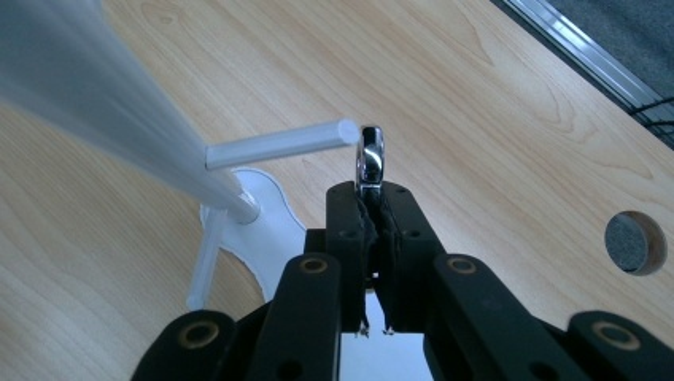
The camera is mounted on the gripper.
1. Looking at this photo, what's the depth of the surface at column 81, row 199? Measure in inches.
9.5 inches
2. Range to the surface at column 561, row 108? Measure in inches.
11.0 inches
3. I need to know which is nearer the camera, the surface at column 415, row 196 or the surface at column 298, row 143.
the surface at column 298, row 143
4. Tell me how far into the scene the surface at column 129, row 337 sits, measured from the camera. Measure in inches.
8.9 inches
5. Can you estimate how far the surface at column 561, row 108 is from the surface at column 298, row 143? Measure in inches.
10.8 inches
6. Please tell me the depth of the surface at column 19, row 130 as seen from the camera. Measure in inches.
9.7 inches
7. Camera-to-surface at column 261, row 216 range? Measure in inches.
9.3 inches
